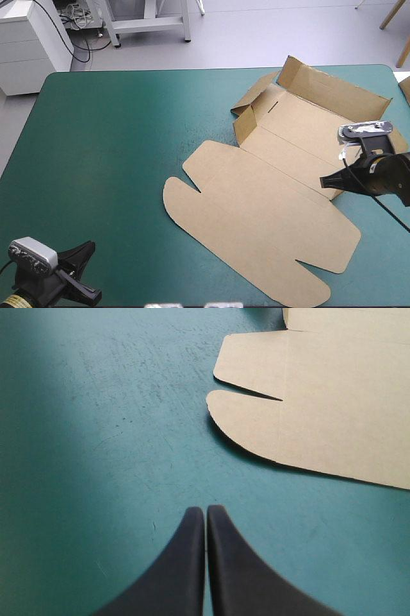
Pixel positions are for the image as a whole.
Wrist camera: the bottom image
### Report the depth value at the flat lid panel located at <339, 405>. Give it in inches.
15.9 inches

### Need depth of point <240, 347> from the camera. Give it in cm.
48.8 centimetres

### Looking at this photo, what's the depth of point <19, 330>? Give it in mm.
509 millimetres

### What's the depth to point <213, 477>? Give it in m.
0.330 metres

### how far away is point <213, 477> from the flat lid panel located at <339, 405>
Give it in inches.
7.8 inches

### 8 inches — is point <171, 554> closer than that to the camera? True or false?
true

